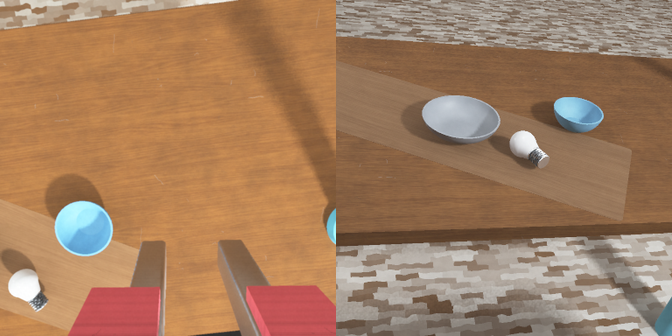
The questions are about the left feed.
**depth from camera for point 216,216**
42.2 centimeters

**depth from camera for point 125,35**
37.7 centimeters

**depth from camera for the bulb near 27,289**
39.9 centimeters

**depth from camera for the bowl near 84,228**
41.9 centimeters

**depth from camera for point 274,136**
40.2 centimeters

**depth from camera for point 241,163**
40.8 centimeters

